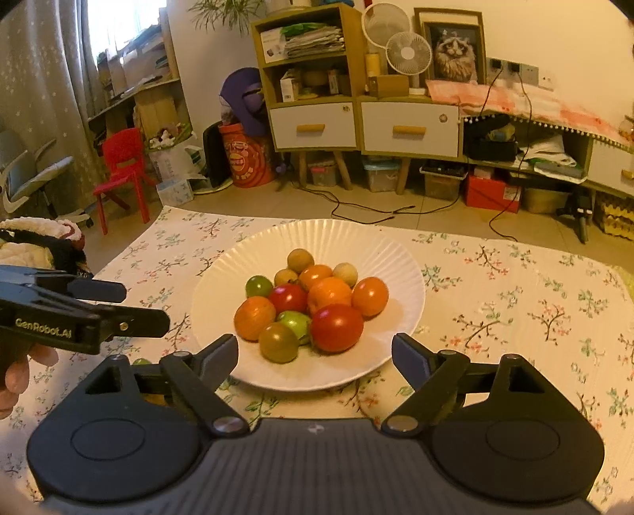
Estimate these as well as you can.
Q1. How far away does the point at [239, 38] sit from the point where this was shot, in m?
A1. 1.131 metres.

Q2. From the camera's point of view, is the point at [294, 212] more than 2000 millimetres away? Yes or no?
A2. No.

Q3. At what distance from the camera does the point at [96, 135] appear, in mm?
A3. 1642 millimetres.

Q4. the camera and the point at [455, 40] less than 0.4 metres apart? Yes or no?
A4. No.

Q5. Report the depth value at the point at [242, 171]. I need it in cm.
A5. 138.2 centimetres.

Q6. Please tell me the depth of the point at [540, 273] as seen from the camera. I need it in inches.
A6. 10.4 inches.

